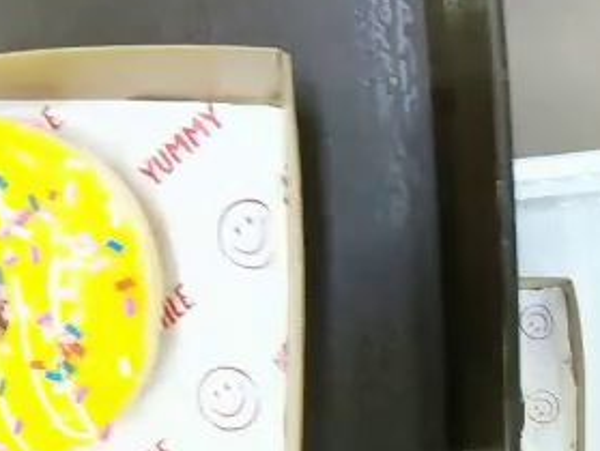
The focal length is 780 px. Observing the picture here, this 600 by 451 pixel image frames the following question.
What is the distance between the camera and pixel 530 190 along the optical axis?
350 mm

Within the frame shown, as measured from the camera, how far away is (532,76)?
36.8 cm

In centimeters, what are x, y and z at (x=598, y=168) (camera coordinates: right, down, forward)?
(13.6, -2.8, 33.8)

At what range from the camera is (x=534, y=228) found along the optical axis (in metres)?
0.360

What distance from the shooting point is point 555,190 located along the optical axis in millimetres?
347

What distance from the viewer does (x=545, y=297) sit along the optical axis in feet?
1.196

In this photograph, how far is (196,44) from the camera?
7.53 inches

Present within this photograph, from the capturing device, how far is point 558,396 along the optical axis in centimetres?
36.7

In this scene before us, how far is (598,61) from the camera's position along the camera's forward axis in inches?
14.06

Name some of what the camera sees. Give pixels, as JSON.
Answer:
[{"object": "yellow sprinkled donut", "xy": [5, 291]}]
